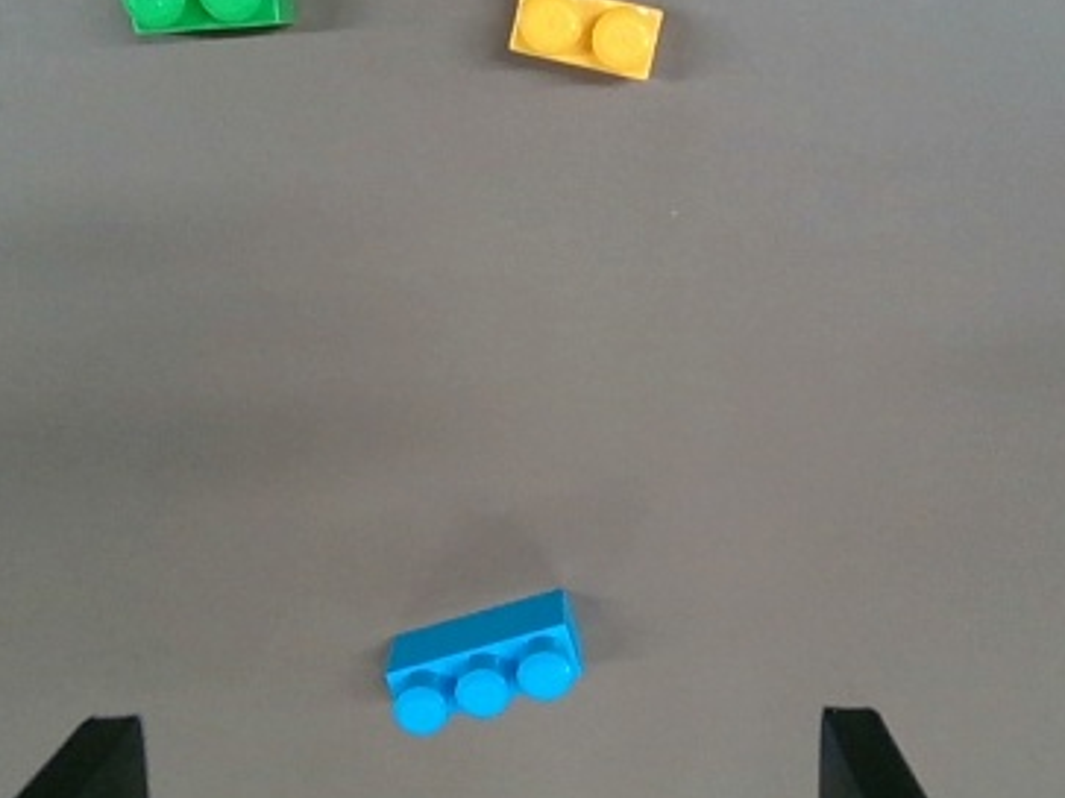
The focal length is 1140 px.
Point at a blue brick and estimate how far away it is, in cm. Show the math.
Pixel: (470, 664)
Endpoints: (391, 690), (580, 638)
Size in pixels = sqrt((580 - 391)**2 + (690 - 638)**2) = 196 px
Physical size ~ 9.8 cm
Distance = focal length * physical size / size in pixels = 1140 * 9.8 / 196 = 57.0 cm
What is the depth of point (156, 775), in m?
0.613
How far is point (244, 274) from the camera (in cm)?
54.7
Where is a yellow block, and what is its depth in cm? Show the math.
Pixel: (582, 27)
Endpoints: (518, 15), (655, 45)
Size in pixels = sqrt((655 - 518)**2 + (45 - 15)**2) = 140 px
Physical size ~ 6.0 cm
Distance = focal length * physical size / size in pixels = 1140 * 6.0 / 140 = 48.9 cm
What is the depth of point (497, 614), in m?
0.593
